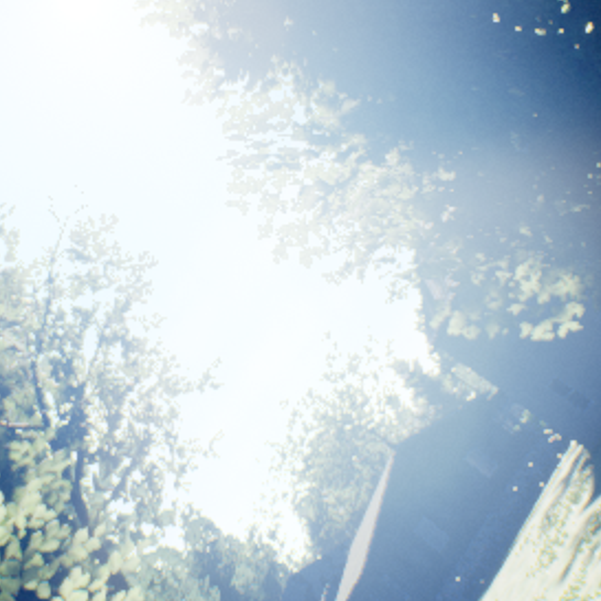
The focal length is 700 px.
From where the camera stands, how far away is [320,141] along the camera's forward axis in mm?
5586

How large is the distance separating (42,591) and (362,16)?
3.60 meters

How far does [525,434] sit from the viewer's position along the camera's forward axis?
43582mm

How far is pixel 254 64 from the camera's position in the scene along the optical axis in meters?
5.68

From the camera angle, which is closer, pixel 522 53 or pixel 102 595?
pixel 102 595

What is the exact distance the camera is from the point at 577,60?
5.11 meters

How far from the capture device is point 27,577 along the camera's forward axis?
8.05 ft

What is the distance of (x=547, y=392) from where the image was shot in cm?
2912

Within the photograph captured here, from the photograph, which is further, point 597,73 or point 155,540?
point 155,540

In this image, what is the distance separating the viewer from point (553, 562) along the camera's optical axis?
2245 cm

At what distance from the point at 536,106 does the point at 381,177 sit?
1.28m

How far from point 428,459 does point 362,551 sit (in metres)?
6.26

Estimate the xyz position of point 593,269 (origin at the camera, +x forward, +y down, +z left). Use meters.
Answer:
(5.76, -0.30, -2.22)

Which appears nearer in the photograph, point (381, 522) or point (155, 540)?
point (155, 540)

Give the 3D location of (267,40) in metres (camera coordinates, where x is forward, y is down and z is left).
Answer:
(5.44, -2.12, 0.28)

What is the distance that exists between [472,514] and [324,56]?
126 ft

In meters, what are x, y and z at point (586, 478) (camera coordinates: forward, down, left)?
(26.42, 5.71, -9.49)

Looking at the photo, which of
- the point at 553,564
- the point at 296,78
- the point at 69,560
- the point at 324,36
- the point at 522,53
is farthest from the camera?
the point at 553,564

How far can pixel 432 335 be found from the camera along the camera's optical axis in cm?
3132

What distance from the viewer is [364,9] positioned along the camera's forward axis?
174 inches

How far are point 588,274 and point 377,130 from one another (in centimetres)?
201

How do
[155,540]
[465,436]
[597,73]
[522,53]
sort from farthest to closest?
[465,436]
[155,540]
[597,73]
[522,53]

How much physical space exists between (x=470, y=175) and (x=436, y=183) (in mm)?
431
